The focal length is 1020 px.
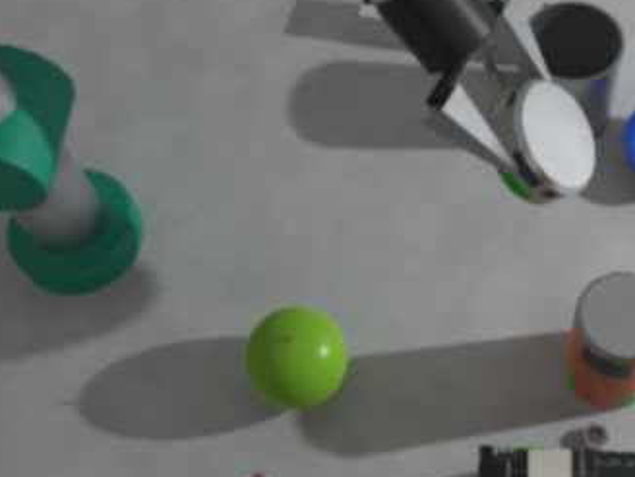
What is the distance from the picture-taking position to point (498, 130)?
68.8 centimetres

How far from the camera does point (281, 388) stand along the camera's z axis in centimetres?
79.5

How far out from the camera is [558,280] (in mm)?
871

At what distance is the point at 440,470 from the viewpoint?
809 mm

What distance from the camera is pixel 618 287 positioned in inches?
29.23

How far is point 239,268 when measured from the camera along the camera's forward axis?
917 millimetres

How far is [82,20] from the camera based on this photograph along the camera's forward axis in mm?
1075

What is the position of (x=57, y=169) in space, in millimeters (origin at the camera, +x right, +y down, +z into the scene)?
(-201, -53, 817)

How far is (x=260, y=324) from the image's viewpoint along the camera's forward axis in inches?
32.22

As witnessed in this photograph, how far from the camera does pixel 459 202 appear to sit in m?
0.919

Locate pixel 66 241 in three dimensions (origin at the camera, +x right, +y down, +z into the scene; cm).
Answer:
(-21.0, 0.2, 88.6)
